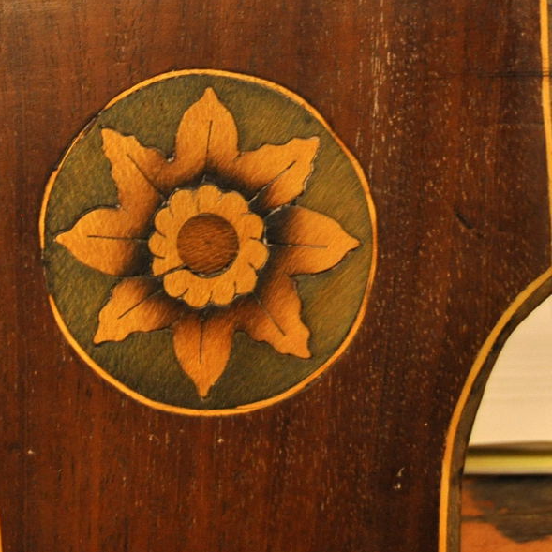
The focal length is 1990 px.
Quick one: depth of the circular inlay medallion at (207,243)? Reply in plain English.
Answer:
I'd say 27.8 centimetres.
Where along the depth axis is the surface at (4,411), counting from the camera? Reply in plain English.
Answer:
Looks like 28.4 centimetres.
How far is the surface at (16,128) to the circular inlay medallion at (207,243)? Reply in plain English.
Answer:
roughly 3.2 centimetres
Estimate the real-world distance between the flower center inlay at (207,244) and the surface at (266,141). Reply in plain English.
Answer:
Estimated: 1.7 centimetres.
